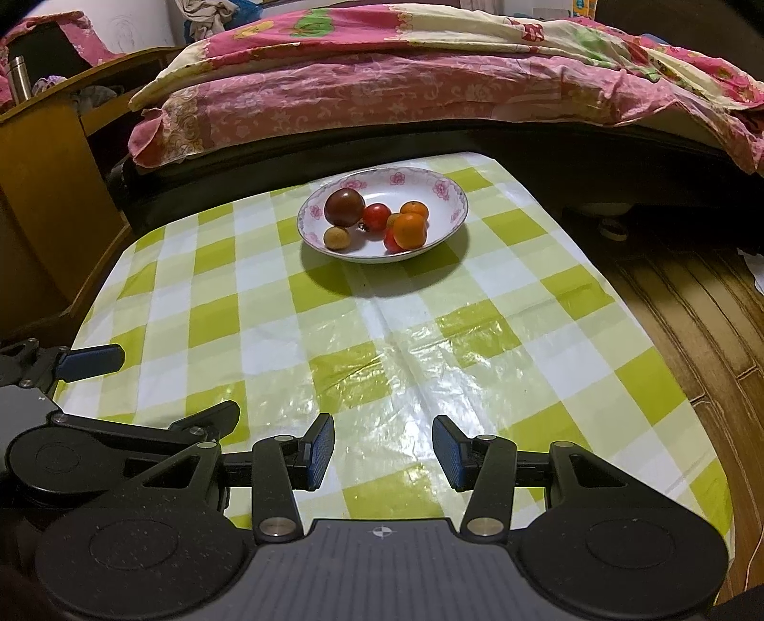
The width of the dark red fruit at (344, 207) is 40 millimeters.
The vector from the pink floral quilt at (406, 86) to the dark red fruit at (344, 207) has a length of 234 millimeters.
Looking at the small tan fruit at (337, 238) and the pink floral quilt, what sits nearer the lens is the small tan fruit.
